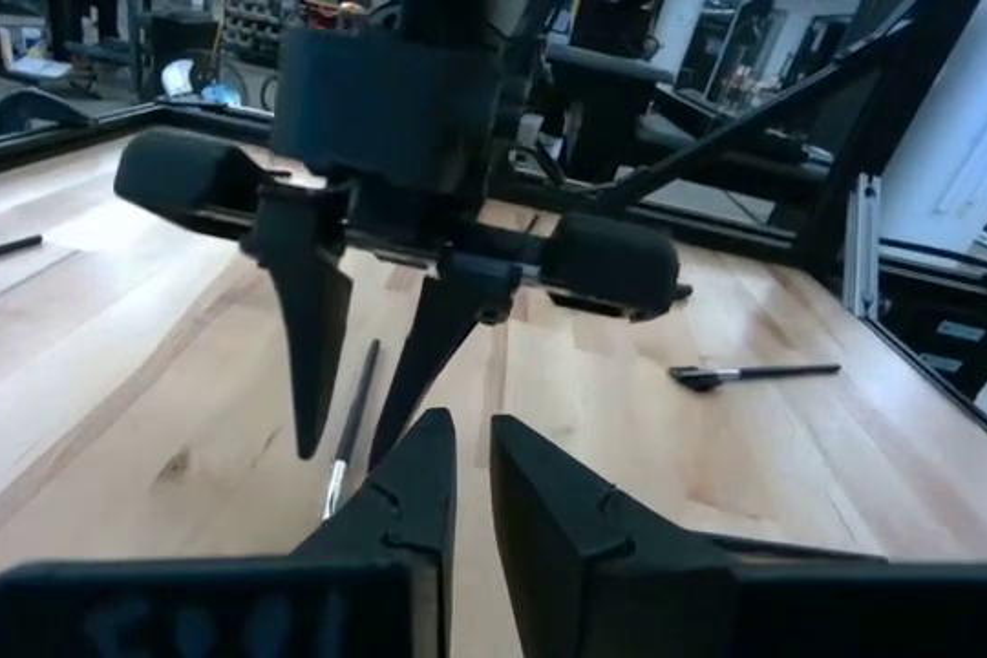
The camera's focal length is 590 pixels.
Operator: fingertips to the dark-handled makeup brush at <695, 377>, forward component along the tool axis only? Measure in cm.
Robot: 23.8 centimeters in the pointing direction.
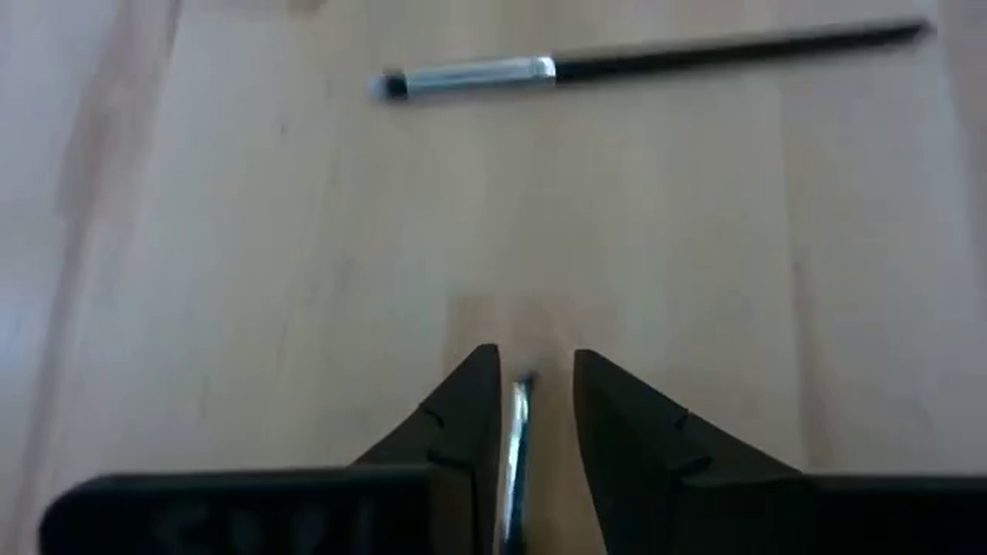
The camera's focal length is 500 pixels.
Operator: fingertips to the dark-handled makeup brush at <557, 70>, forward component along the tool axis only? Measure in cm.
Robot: 5.2 centimeters in the pointing direction.
